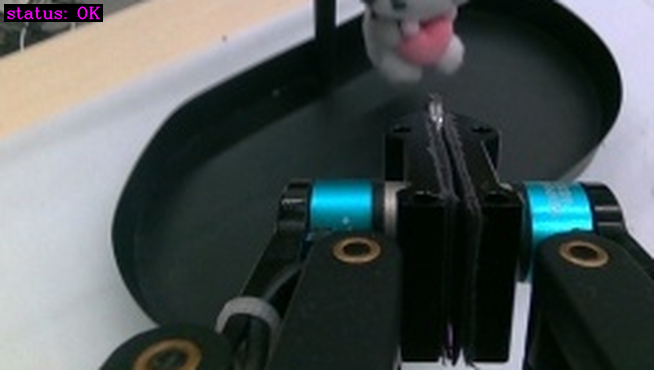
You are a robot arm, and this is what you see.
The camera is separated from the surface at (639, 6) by 38 centimetres.
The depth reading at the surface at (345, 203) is 9 centimetres.
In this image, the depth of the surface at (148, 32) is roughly 40 centimetres.
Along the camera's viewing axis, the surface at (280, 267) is 8 centimetres out.
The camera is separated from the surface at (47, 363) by 28 centimetres.
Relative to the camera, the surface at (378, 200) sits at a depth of 9 centimetres.
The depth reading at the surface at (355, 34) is 35 centimetres.
